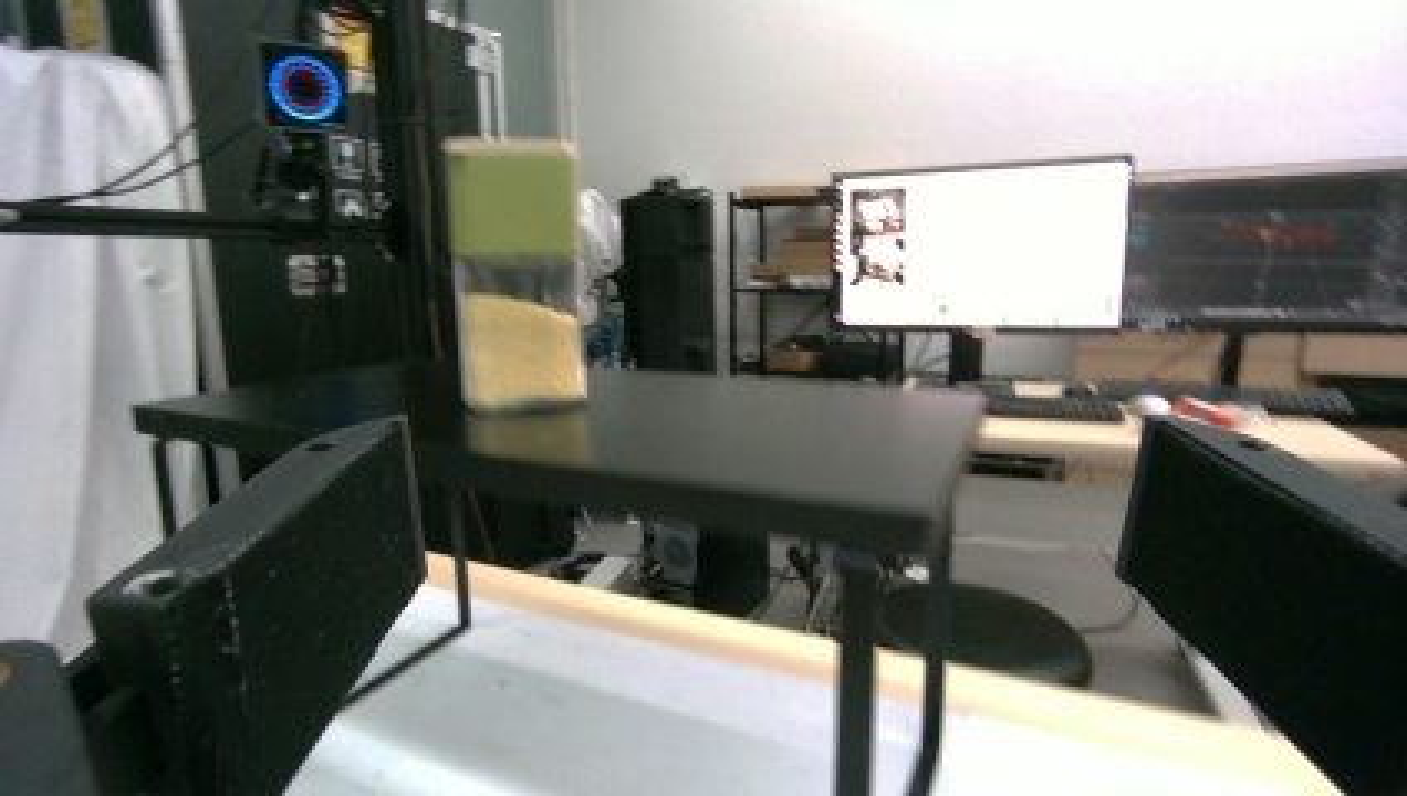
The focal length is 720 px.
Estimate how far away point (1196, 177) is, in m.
1.43
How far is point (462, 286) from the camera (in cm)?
33.7
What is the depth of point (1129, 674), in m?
1.31
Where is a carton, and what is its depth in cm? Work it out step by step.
Pixel: (516, 273)
Edges: (457, 274), (576, 269)
Size in pixels = √((576 − 457)² + (274 − 269)²) = 119 px
Real size ≈ 5.5 cm
Distance = focal length × real size ÷ size in pixels = 720 × 5.5 ÷ 119 = 33.3 cm
